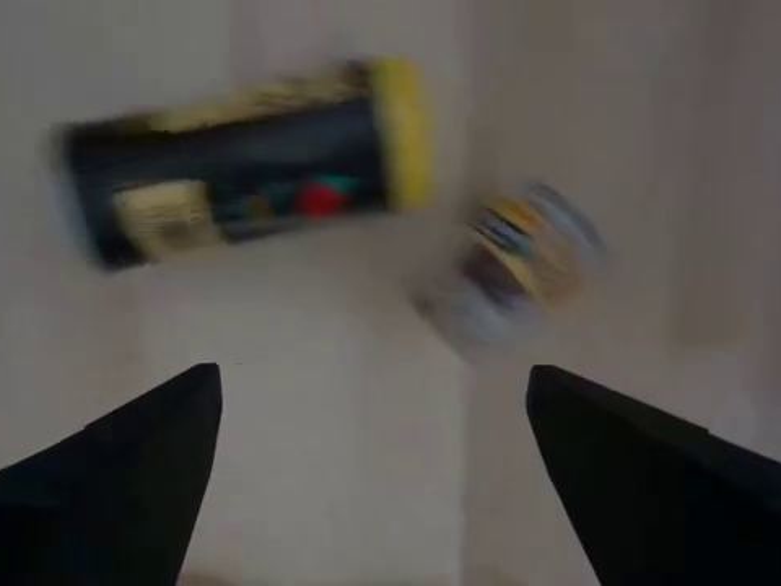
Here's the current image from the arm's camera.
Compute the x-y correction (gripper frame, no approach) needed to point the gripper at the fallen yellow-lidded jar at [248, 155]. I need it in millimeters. 32 to the left, 41 up
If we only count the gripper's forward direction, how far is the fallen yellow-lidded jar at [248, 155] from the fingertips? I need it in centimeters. 6
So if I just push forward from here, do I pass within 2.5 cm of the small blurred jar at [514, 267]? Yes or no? no
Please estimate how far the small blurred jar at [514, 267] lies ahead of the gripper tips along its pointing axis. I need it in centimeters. 7
